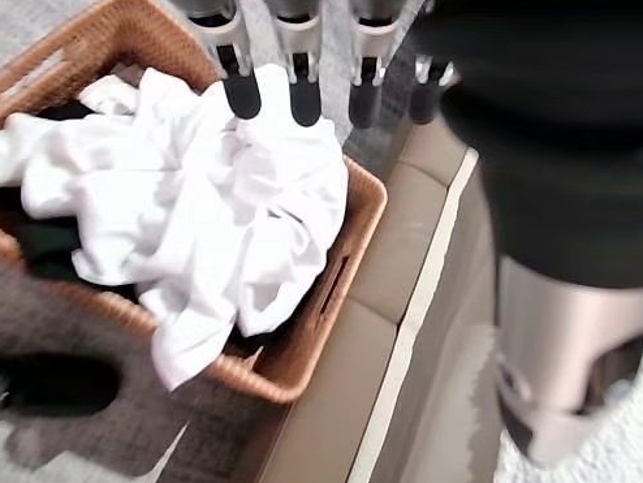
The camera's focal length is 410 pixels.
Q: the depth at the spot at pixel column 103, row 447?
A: 53 cm
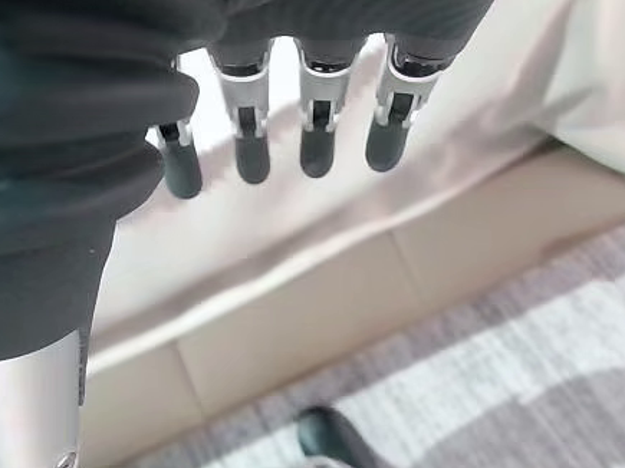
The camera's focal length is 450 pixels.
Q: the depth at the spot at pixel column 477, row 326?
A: 63 cm
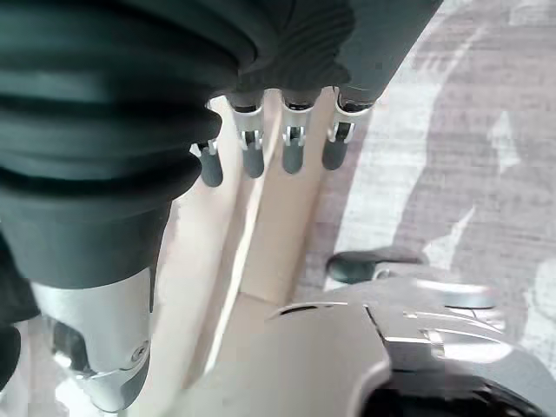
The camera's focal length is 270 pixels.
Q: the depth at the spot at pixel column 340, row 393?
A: 7 cm
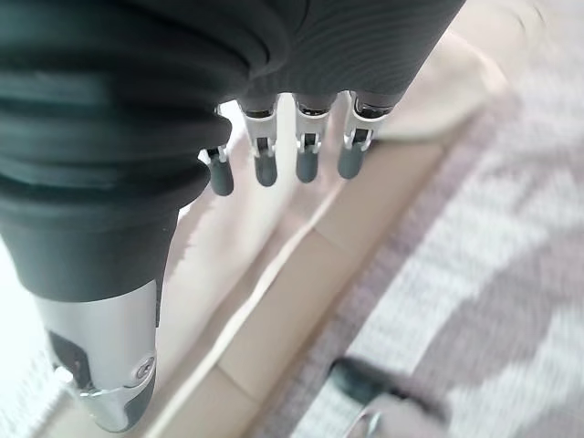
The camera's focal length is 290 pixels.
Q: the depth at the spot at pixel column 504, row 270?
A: 56 cm
